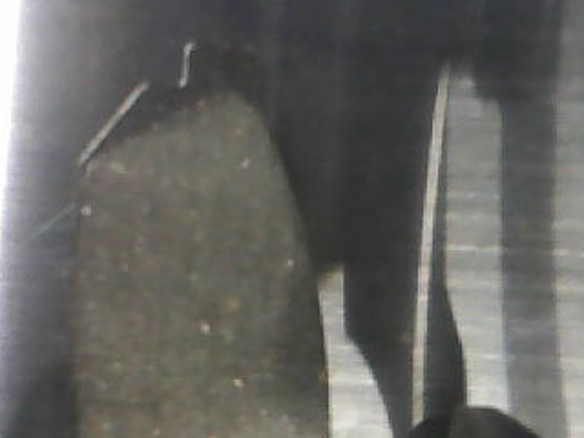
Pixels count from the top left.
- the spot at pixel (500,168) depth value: 5in
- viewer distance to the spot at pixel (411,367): 5in
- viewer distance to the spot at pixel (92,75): 5in
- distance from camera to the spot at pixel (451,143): 5in
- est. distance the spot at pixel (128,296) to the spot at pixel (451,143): 2in
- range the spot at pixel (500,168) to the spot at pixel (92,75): 2in
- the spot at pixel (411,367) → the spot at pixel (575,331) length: 1in
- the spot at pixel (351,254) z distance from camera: 5in
